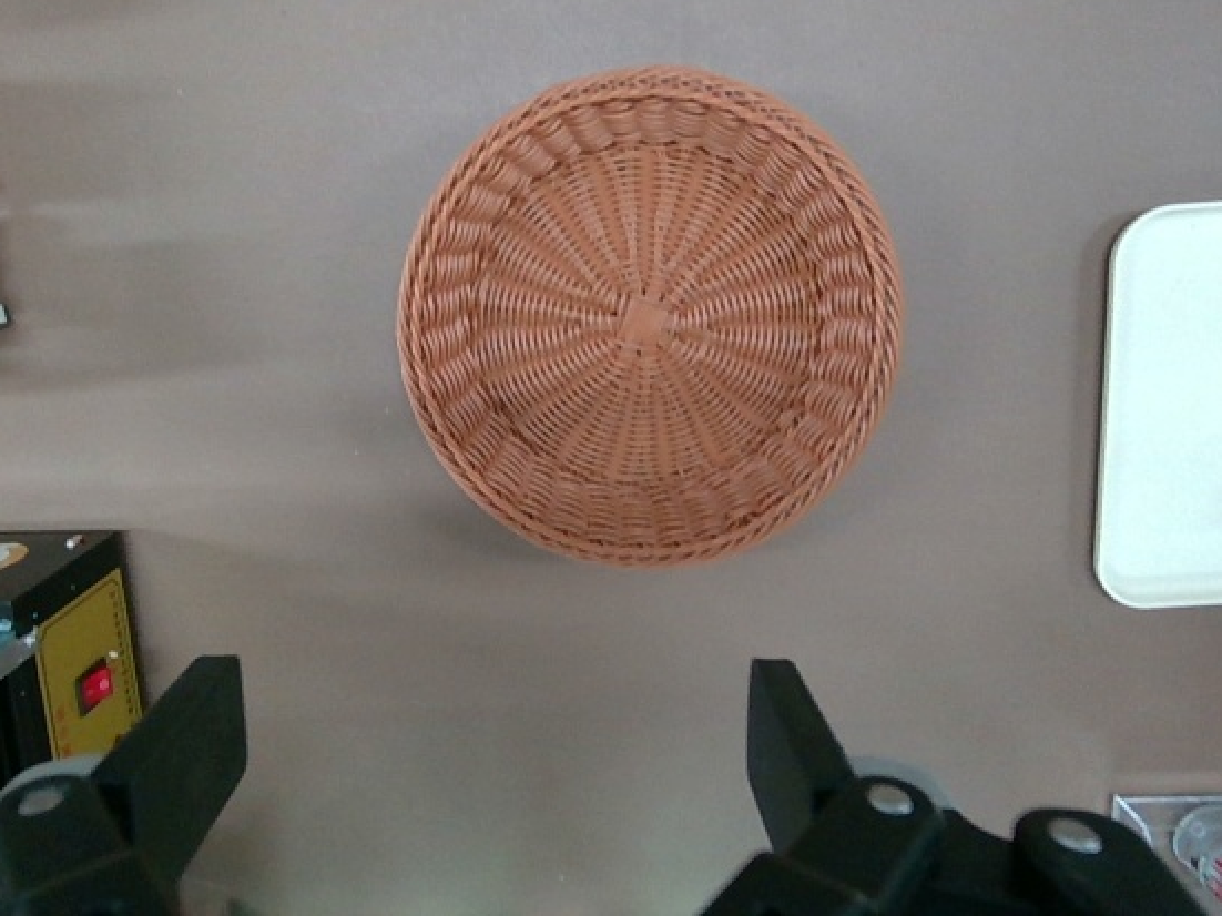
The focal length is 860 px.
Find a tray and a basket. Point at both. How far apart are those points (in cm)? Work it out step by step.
Tray: at (1185, 466), depth ≈ 56.2 cm
Basket: at (653, 296), depth ≈ 53.5 cm
Gap in the image plane ≈ 37.0 cm
Depth gap = 56.2 − 53.5 = 2.7 cm
Straight-line distance = √(gap in the image plane² + depth gap²) = √(37.0² + 2.7²) = 37.1 cm
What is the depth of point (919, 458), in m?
0.568
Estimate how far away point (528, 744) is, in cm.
61.8
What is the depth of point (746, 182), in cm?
52.2
